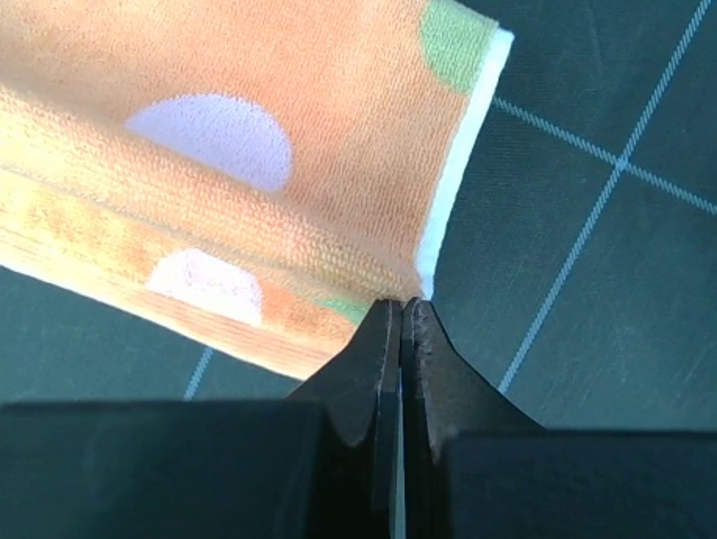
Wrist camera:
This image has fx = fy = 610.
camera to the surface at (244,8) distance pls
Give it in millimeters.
180mm
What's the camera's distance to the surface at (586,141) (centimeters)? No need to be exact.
21cm
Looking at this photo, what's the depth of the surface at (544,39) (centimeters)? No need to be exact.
20cm
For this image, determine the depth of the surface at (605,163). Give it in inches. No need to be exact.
8in
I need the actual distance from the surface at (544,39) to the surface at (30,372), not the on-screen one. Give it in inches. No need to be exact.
9in
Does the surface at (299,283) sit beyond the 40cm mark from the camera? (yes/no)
no
